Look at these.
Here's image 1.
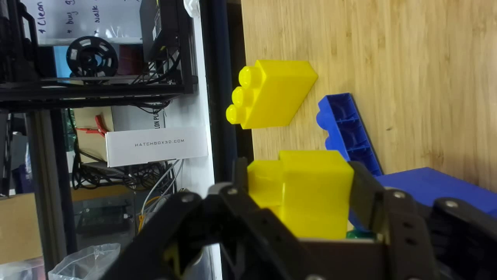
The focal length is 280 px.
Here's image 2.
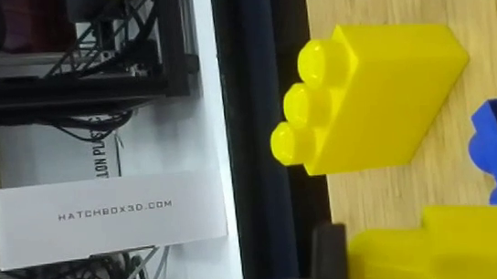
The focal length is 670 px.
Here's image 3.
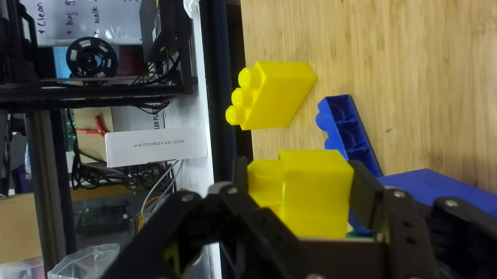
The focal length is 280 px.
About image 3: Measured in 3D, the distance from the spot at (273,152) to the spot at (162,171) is 92.0 cm.
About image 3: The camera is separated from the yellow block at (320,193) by 15.7 cm.
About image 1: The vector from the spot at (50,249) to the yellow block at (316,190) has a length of 119.7 cm.
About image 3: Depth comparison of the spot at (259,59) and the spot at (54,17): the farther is the spot at (54,17).
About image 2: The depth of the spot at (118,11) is 97.4 cm.
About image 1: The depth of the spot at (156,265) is 8.1 cm.
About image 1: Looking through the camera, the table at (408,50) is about 26.1 cm away.
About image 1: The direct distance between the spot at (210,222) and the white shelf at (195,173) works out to 71.4 cm.
